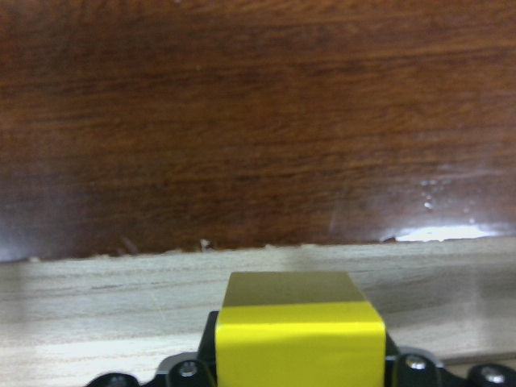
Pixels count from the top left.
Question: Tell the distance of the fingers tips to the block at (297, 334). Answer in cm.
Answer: 5.5

